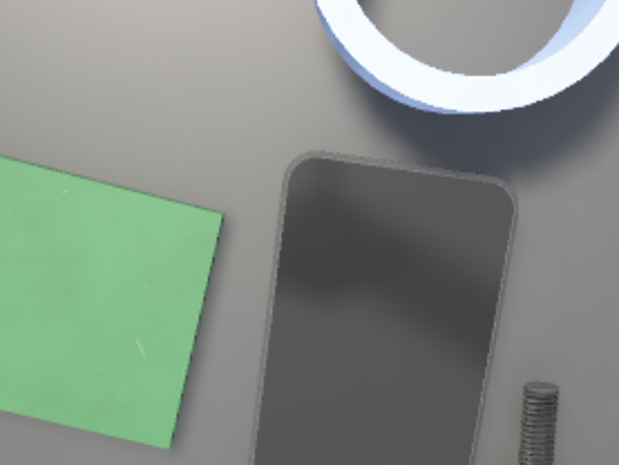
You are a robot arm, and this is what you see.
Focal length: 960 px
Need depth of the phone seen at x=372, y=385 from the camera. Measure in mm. 312 mm.
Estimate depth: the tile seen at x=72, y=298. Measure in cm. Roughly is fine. 31 cm.
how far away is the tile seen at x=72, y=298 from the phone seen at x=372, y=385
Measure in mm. 100 mm.
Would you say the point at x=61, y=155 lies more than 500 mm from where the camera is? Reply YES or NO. NO.
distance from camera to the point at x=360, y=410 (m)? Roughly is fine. 0.31 m.
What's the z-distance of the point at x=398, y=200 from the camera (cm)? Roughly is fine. 31 cm.
